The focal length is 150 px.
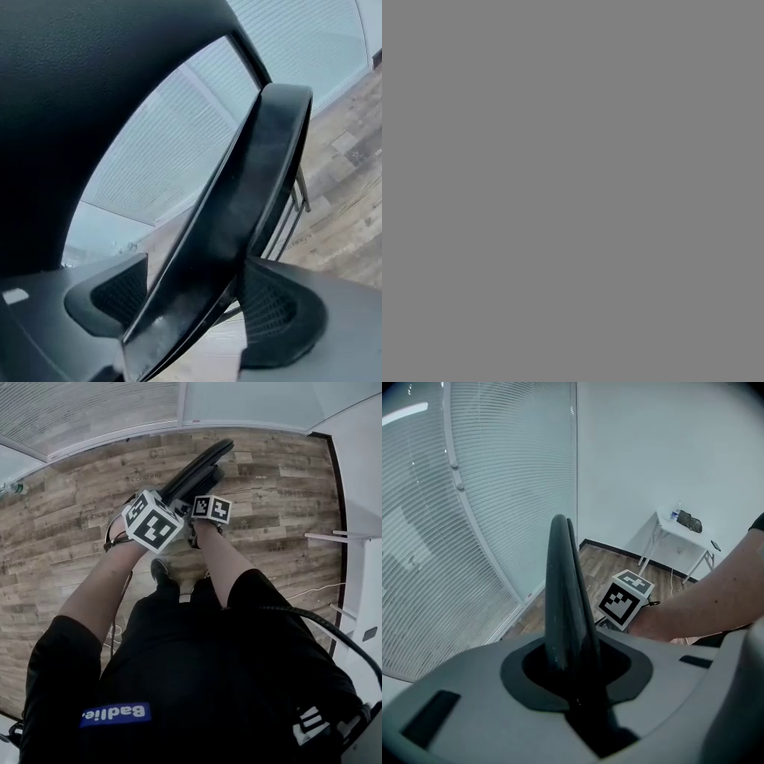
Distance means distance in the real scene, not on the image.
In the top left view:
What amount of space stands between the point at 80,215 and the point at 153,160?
3.177 ft

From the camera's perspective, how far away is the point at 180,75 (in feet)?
1.764

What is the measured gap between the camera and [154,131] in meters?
0.736

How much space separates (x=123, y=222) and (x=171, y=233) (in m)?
0.476

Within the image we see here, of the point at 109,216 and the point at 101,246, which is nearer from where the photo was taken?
the point at 109,216

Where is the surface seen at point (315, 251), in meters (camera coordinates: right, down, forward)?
(0.561, 0.280, 0.534)

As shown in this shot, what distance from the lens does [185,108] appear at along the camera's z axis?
66.0 centimetres

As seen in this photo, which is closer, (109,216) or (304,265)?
(304,265)

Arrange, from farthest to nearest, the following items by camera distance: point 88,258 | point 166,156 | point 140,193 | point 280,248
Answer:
1. point 88,258
2. point 140,193
3. point 166,156
4. point 280,248

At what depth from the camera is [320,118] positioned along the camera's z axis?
70.2 centimetres

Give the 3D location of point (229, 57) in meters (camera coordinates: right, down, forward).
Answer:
(0.161, -0.564, 0.488)

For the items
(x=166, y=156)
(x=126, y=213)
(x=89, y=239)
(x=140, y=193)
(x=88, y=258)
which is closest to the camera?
(x=166, y=156)

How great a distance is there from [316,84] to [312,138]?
0.325m

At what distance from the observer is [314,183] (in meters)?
0.639

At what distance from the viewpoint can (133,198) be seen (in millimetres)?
1121

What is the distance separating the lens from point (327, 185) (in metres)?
0.588

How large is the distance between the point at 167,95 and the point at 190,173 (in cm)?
52.4

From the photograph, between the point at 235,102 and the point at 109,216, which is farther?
the point at 109,216

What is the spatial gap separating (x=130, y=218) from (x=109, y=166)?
630mm

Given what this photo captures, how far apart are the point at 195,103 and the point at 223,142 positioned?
29.9 centimetres

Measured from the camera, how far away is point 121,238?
162.8 cm

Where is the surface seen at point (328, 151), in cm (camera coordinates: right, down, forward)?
(75.3, -21.1, 62.5)

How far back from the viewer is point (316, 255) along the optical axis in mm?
524
